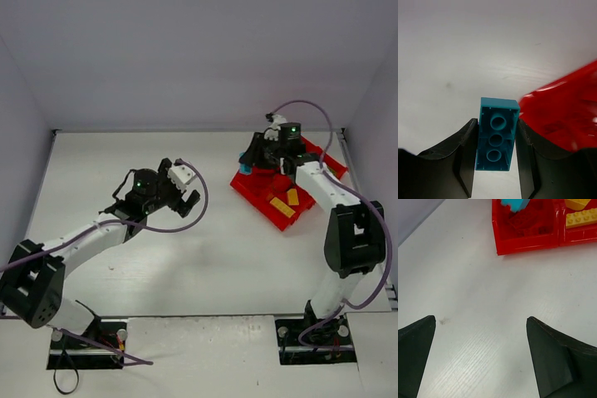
Prompt: Kindly provide the distance between the yellow lego located at (586, 216) and the tray located at (528, 244). [cm]
Response: I'd say 14.5 centimeters.

Prompt: Kindly provide the distance between the spot at (502, 350) and the spot at (500, 226). [cm]
Response: I'd say 24.1 centimeters.

Prompt: Kindly provide the distance between the spot at (472, 266) and the spot at (400, 267). [cm]
Response: I'd say 19.5 centimeters.

Prompt: Kindly provide the distance between the spot at (487, 234) and the spot at (465, 228). [cm]
Response: I'd say 6.6 centimeters.

Prompt: Looking at this photo, what's the depth of the yellow lego located at (586, 216) in cm?
Response: About 35.3 centimeters from the camera.

Prompt: In terms of distance from the camera, does the spot at (487, 234) exceed the tray located at (528, 244)? Reply YES or NO.
Response: YES

Prompt: The spot at (502, 350) vs the spot at (465, 228): is the first one farther from the camera? Reply YES or NO.
Response: NO

Prompt: From where this photo was taken, how far away is the spot at (472, 266) in cm?
Response: The spot at (472, 266) sits about 36.7 centimeters away.

